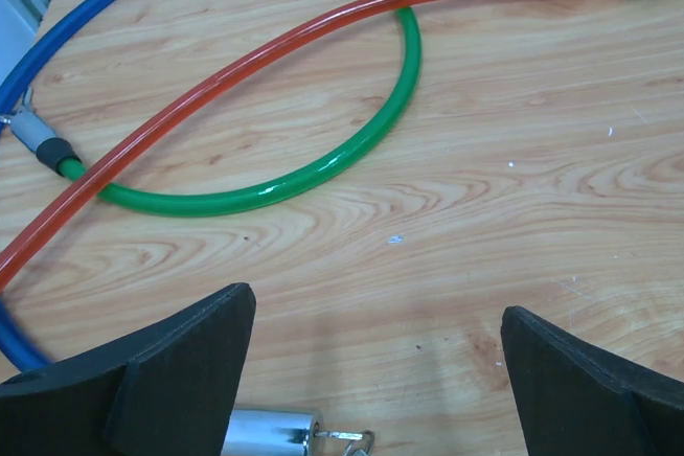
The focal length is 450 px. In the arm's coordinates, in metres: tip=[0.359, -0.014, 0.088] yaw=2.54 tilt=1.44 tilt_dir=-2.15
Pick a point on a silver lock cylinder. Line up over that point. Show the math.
Silver lock cylinder: at (272, 436)
Going straight down, the gripper lands at: (394, 379)
Gap right in the picture: about -0.048 m
Gap up in the picture: about -0.028 m
Picture right, in the arm's axes = (cos(yaw), sin(yaw)) = (cos(2.54), sin(2.54)) = (-0.824, 0.566)
Picture up, in the arm's axes = (-sin(yaw), cos(yaw)) = (-0.566, -0.824)
Move = gap right * picture right + gap up * picture up = -0.048 * (-0.824, 0.566) + (-0.028) * (-0.566, -0.824) = (0.055, -0.004) m
Goal = tip + move = (0.359, -0.014) + (0.055, -0.004) = (0.414, -0.018) m
Length of the move = sqrt(0.055^2 + (-0.004)^2) = 0.055 m
Lined up before moving (within 0.02 m)? 0.055 >= 0.02, so no
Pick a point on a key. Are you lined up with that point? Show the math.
Key: at (345, 435)
Going straight down, the gripper lands at: (394, 379)
Gap right in the picture: about -0.022 m
Gap up in the picture: about -0.025 m
Picture right, in the arm's axes = (cos(yaw), sin(yaw)) = (cos(2.54), sin(2.54)) = (-0.824, 0.566)
Picture up, in the arm's axes = (-sin(yaw), cos(yaw)) = (-0.566, -0.824)
Move = gap right * picture right + gap up * picture up = -0.022 * (-0.824, 0.566) + (-0.025) * (-0.566, -0.824) = (0.032, 0.008) m
Goal = tip + move = (0.359, -0.014) + (0.032, 0.008) = (0.391, -0.006) m
Length of the move = sqrt(0.032^2 + 0.008^2) = 0.033 m
Lined up (within 0.02 m)? 0.033 >= 0.02, so no
